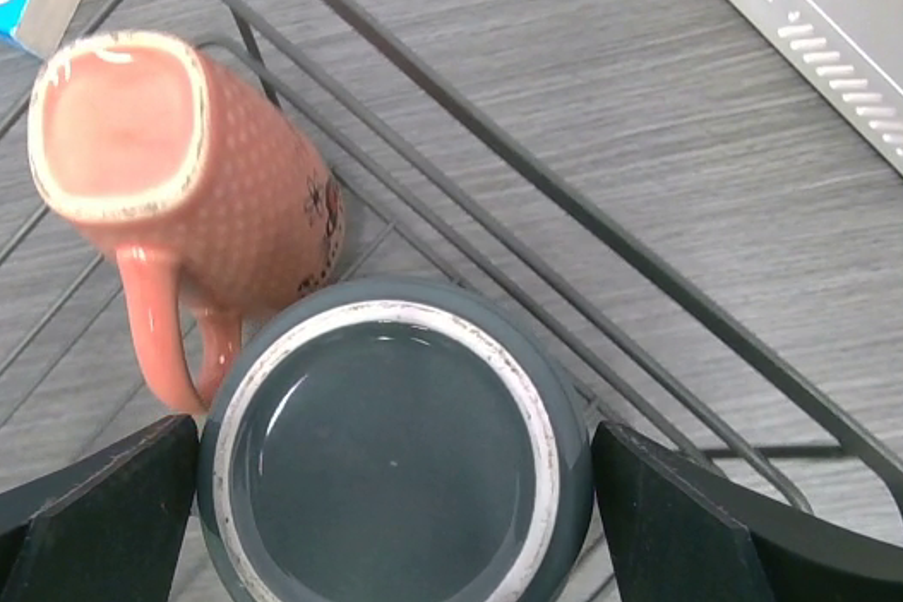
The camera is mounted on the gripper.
1. Taking x as the pixel column, increasing rightward, which object would argmin over x return: the grey mug or the salmon-pink cup?
a: the salmon-pink cup
b: the grey mug
a
2. Sweeping your gaze from the left side of the picture, which of the salmon-pink cup or the grey mug would you notice later?
a: the salmon-pink cup
b: the grey mug
b
